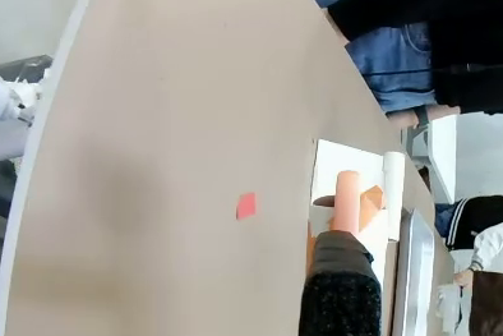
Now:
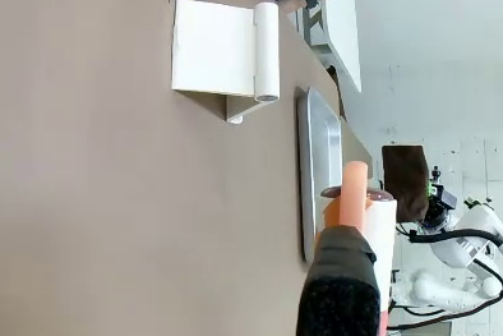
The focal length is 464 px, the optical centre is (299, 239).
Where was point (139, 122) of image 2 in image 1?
[281, 253]
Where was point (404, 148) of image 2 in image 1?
[493, 275]
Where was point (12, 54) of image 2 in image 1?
[194, 197]
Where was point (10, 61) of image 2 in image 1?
[193, 204]
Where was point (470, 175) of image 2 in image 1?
out of view
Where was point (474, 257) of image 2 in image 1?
out of view
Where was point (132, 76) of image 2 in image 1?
[279, 212]
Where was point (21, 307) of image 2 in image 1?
out of view
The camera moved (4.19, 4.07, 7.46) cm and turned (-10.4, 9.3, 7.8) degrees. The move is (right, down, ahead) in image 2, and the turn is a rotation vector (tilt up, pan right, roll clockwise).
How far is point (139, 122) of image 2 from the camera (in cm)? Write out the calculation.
Match in image 1: (281, 253)
Lens distortion: too large to triangulate
Depth by eye ≈ 37.8 cm
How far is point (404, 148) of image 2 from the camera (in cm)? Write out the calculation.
Match in image 1: (493, 275)
Lens distortion: too large to triangulate
Depth by eye ≈ 90.7 cm
